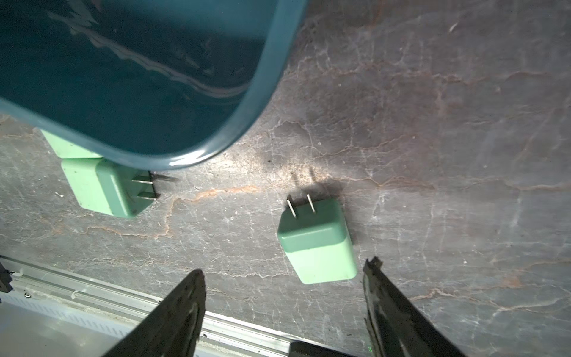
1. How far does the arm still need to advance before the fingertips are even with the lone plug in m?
0.03 m
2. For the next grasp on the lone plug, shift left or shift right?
Right
